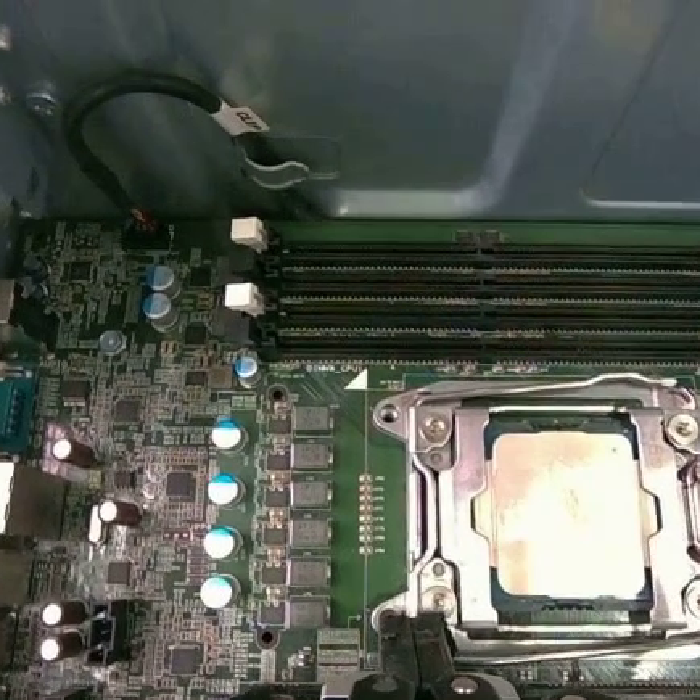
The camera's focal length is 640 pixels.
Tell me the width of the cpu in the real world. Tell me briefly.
About 4 cm, judging by the image.

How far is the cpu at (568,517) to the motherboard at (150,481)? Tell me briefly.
Close to 11 cm.

